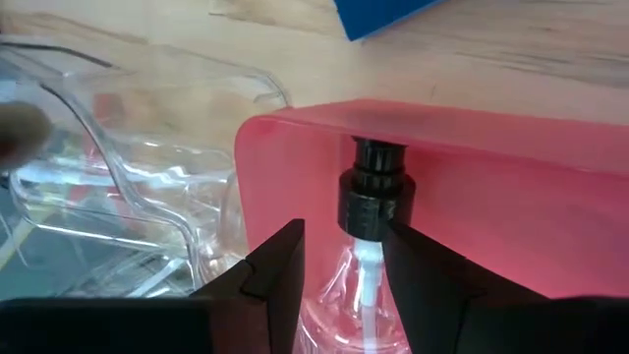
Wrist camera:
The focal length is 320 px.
1. how far left right up down to get on the black cap located at [371, 192]
Shift 9 millimeters to the right and 14 millimeters up.
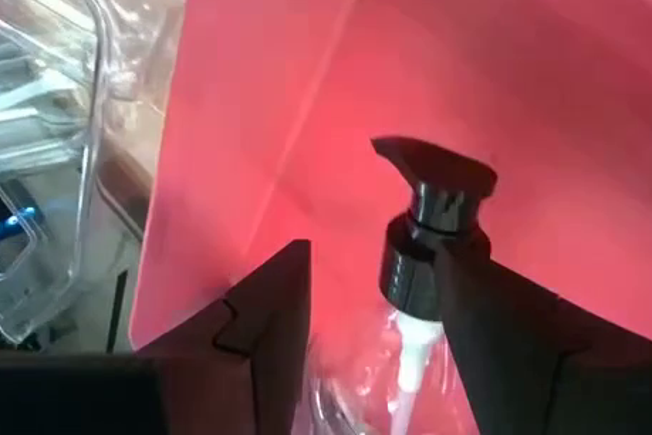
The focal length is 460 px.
2. how far left right up down to get on the black pump cap located at [435, 194]
Shift 14 millimeters to the right and 15 millimeters up.
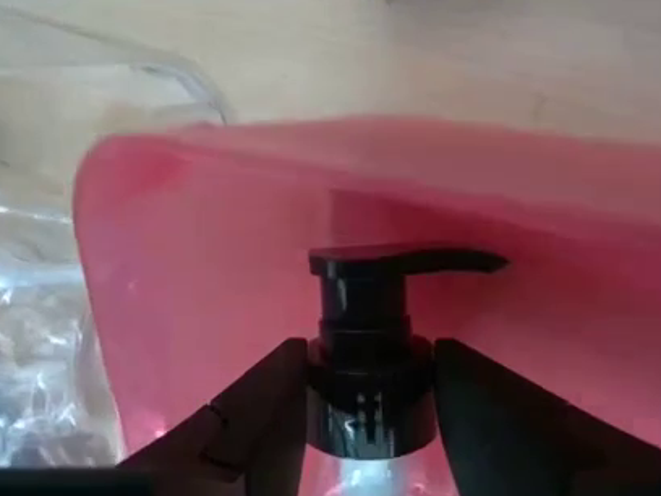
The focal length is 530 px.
3. how far left right up down to get on the black pump cap located at [370, 273]
Shift 2 millimeters to the left and 23 millimeters up.
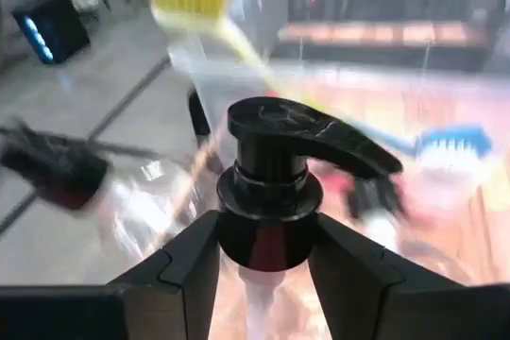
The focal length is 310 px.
4. how far left right up down to get on the black pump cap located at [304, 137]
Shift 7 millimeters to the right and 38 millimeters up.
